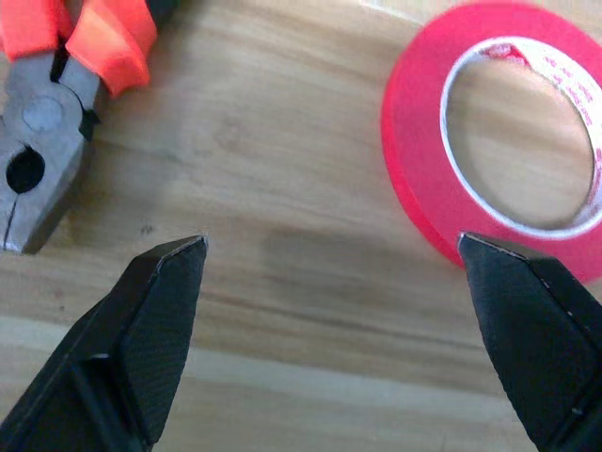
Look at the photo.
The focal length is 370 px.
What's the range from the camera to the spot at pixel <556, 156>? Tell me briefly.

Roughly 0.161 metres from the viewpoint.

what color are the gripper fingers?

black

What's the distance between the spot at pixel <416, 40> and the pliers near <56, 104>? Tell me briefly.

Looks like 0.125 metres.

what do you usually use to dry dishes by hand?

a dish towel

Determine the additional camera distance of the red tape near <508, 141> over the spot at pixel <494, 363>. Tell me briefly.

0.072 metres more distance.

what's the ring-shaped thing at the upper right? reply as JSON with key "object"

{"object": "roll of tape"}

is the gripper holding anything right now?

No, there's nothing between its fingers.

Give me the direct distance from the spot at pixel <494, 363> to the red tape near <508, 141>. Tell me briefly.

Straight line: 0.109 metres.

